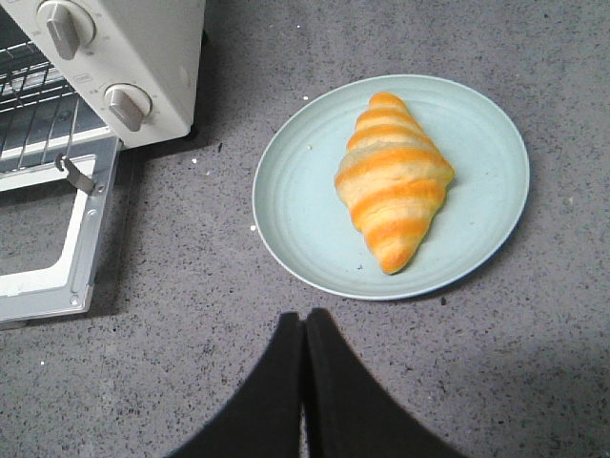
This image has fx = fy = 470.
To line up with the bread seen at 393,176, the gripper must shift right.
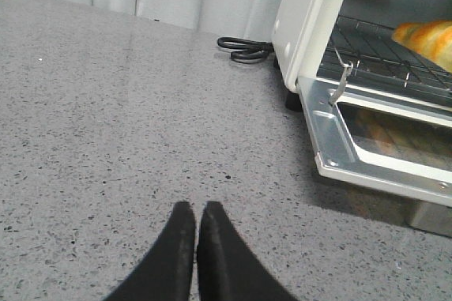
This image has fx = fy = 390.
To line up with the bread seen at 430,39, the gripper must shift right.
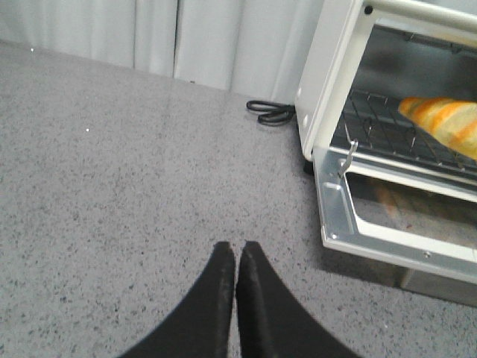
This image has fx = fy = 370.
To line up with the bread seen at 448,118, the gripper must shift right.
